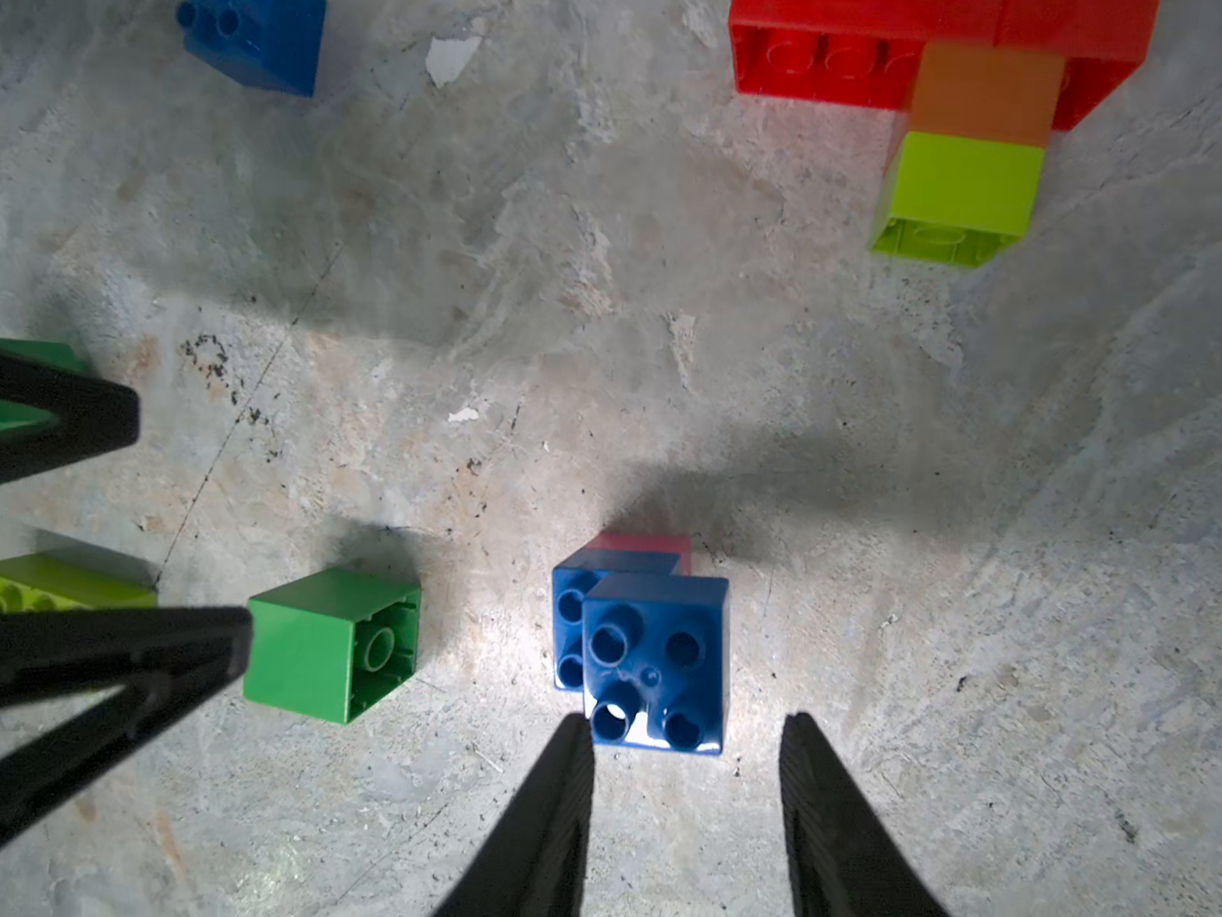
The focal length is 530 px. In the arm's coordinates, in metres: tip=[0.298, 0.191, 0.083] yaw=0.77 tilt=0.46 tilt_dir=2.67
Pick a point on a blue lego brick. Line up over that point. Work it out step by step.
Blue lego brick: at (252, 24)
Where the gripper would land: (694, 684)
Offset right in the image ≈ -0.150 m
Offset up in the image ≈ 0.173 m
Image right, in the arm's axes = (cos(yaw), sin(yaw)) = (cos(0.77), sin(0.77)) = (0.718, 0.696)
Image up, in the arm's axes = (-sin(yaw), cos(yaw)) = (-0.696, 0.718)
Move = offset right × image right + offset up × image up = -0.150 × (0.718, 0.696) + 0.173 × (-0.696, 0.718) = (-0.228, 0.020) m
Target = tip + move = (0.298, 0.191) + (-0.228, 0.020) = (0.070, 0.211) m
Distance to move = √((-0.228)² + 0.020²) = 0.229 m
Lined up before the move (within 0.02 m)? 0.229 ≥ 0.02, so no
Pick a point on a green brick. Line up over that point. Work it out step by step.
Green brick: at (335, 622)
Where the gripper would land: (694, 684)
Offset right in the image ≈ -0.115 m
Offset up in the image ≈ -0.003 m
Image right, in the arm's axes = (cos(yaw), sin(yaw)) = (cos(0.77), sin(0.77)) = (0.718, 0.696)
Image up, in the arm's axes = (-sin(yaw), cos(yaw)) = (-0.696, 0.718)
Move = offset right × image right + offset up × image up = -0.115 × (0.718, 0.696) + (-0.003) × (-0.696, 0.718) = (-0.080, -0.082) m
Target = tip + move = (0.298, 0.191) + (-0.080, -0.082) = (0.218, 0.109) m
Distance to move = √((-0.080)² + (-0.082)²) = 0.115 m
Lined up before the move (within 0.02 m)? 0.115 ≥ 0.02, so no
